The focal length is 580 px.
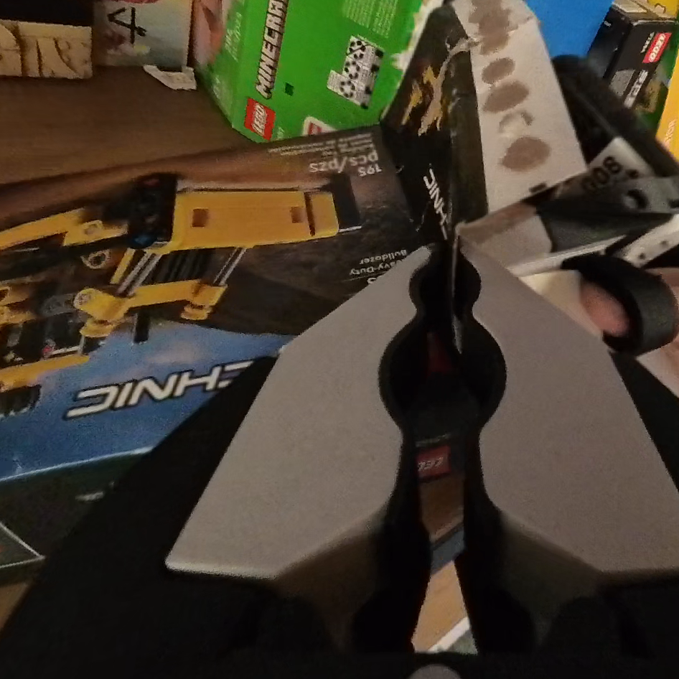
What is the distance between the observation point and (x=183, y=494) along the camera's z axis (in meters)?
0.080

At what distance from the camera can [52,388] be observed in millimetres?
154

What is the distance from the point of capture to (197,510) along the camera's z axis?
0.078m

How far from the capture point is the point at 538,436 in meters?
0.078

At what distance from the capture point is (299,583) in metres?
0.069

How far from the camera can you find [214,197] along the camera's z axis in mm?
194

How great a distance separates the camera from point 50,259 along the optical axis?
185mm

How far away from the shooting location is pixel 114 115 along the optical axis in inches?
13.72

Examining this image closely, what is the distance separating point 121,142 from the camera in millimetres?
332
